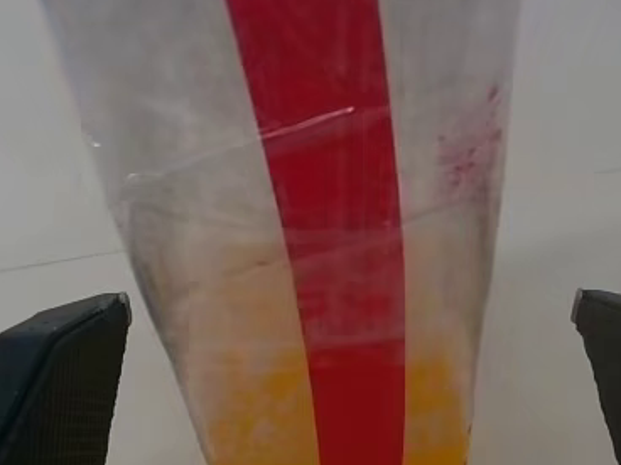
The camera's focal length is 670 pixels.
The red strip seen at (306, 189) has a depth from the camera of 8 centimetres.
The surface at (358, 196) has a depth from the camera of 8 centimetres.
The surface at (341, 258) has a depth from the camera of 8 centimetres.
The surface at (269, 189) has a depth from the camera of 8 centimetres.
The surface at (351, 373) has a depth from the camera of 9 centimetres.
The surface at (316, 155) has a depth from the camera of 7 centimetres.
